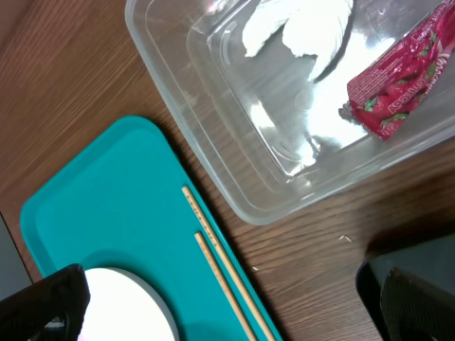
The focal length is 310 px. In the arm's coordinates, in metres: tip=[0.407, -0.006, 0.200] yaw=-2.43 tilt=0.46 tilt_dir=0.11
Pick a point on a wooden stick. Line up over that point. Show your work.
Wooden stick: at (205, 224)
Where the gripper would land: (298, 196)
Offset right in the picture: about -0.114 m
Offset up in the picture: about -0.065 m
Picture right, in the arm's axes = (cos(yaw), sin(yaw)) = (cos(-2.43), sin(-2.43)) = (-0.757, -0.653)
Picture up, in the arm's axes = (-sin(yaw), cos(yaw)) = (0.653, -0.757)
Move = offset right * picture right + offset up * picture up = -0.114 * (-0.757, -0.653) + (-0.065) * (0.653, -0.757) = (0.044, 0.124) m
New position = tip + move = (0.407, -0.006) + (0.044, 0.124) = (0.451, 0.118) m
Distance to move = sqrt(0.044^2 + 0.124^2) = 0.132 m
Lined up to begin with (within 0.02 m)? 0.132 >= 0.02, so no
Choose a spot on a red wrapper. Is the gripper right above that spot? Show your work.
Red wrapper: at (389, 89)
Where the gripper would land: (298, 196)
Offset right in the picture: about 0.050 m
Offset up in the picture: about 0.069 m
Picture right, in the arm's axes = (cos(yaw), sin(yaw)) = (cos(-2.43), sin(-2.43)) = (-0.757, -0.653)
Picture up, in the arm's axes = (-sin(yaw), cos(yaw)) = (0.653, -0.757)
Move = offset right * picture right + offset up * picture up = 0.050 * (-0.757, -0.653) + 0.069 * (0.653, -0.757) = (0.007, -0.085) m
New position = tip + move = (0.407, -0.006) + (0.007, -0.085) = (0.414, -0.091) m
Distance to move = sqrt(0.007^2 + (-0.085)^2) = 0.085 m
Lined up (within 0.02 m)? 0.085 >= 0.02, so no
